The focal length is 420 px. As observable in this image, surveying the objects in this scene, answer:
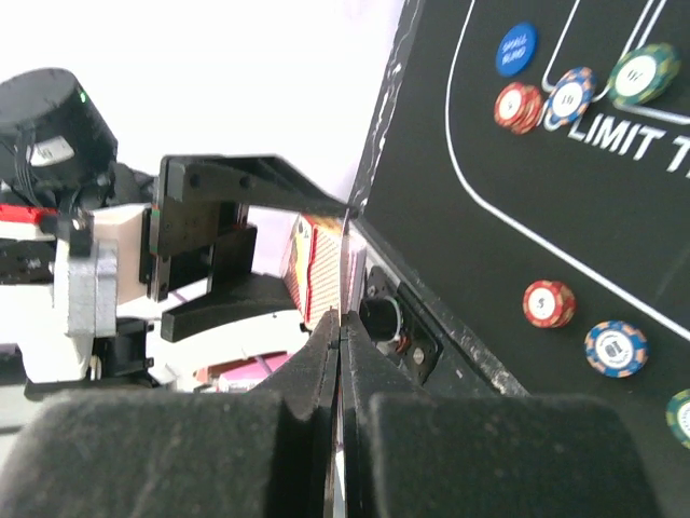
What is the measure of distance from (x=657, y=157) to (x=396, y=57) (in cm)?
43.8

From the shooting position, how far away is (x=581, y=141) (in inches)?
14.17

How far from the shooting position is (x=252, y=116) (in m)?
0.692

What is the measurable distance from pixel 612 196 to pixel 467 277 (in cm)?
18.2

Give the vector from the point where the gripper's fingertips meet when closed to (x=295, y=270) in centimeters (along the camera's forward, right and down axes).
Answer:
(14.3, -3.3, -1.5)

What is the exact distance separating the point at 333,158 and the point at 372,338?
365 mm

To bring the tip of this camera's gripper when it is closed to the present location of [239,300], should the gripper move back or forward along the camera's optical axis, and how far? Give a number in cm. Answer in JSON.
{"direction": "forward", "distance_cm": 14.0}

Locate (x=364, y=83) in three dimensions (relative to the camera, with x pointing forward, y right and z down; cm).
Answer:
(72.2, 3.3, -30.8)

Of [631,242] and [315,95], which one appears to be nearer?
[631,242]

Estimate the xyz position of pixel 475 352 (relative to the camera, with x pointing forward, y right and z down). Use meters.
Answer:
(0.482, 0.149, 0.101)

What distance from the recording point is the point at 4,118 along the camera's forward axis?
23.5cm

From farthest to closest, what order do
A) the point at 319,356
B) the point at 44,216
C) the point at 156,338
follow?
the point at 156,338 → the point at 44,216 → the point at 319,356

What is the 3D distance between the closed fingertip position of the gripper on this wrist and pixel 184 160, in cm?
14.1

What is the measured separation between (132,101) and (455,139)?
472 millimetres

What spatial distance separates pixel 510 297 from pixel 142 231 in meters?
0.341

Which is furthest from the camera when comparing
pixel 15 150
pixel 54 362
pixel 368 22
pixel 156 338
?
pixel 368 22

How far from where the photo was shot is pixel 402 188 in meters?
0.614

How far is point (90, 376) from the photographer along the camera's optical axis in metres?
0.466

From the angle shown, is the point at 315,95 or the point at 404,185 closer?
the point at 404,185

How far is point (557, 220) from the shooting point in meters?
0.379

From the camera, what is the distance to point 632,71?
30.8 cm

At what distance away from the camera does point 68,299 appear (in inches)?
7.85

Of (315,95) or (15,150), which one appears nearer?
(15,150)

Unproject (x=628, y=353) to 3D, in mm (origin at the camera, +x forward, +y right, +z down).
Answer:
(301, 203, 65)

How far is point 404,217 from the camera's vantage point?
606mm

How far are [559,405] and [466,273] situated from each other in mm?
470

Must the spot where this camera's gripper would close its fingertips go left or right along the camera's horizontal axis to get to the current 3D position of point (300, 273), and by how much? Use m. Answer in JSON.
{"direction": "left", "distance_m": 0.029}
